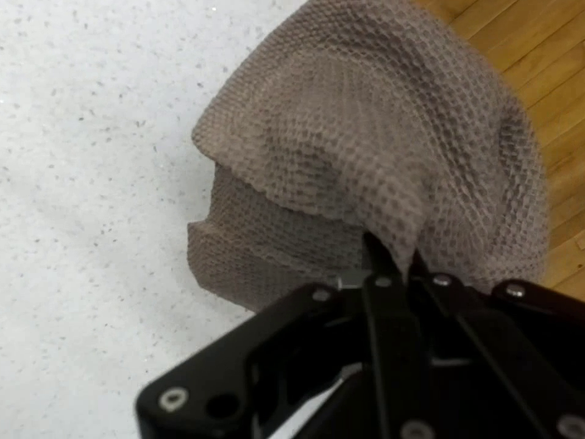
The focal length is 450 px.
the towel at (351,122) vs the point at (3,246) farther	the point at (3,246)
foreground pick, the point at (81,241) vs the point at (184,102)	the point at (184,102)
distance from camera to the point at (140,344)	12.0 inches
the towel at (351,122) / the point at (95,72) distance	5.8 inches
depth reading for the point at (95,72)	9.0 inches
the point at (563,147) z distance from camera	40.6 inches
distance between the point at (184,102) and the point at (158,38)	1.3 inches
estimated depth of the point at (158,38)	8.7 inches
